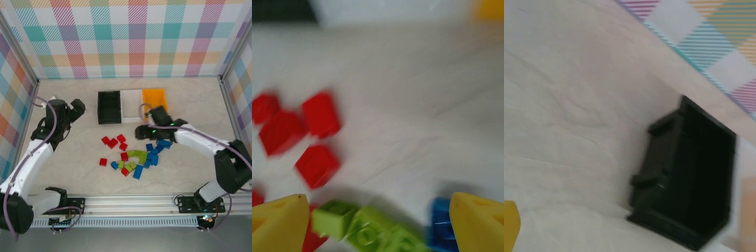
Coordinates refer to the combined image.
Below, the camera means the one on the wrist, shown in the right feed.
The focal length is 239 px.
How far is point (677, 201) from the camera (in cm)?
36.1
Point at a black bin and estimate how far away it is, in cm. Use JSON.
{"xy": [687, 170], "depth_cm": 39.5}
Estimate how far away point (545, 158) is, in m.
0.288
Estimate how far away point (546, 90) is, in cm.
31.9
